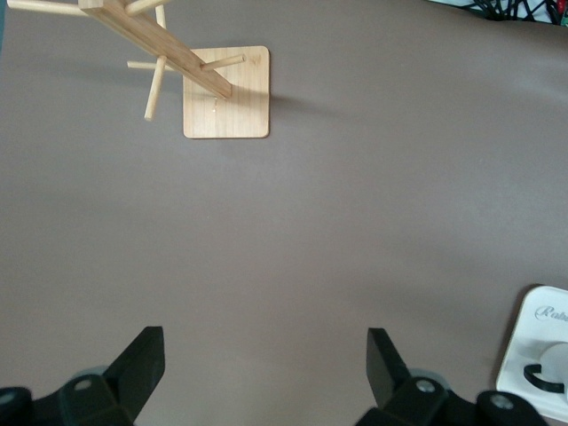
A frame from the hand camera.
**Operator check: the wooden peg at x=235, y=59 left or right of TCP?**
left

**How far into the scene is the wooden peg at x=235, y=59, counting from the camera in cm? Just the number.**
47.3

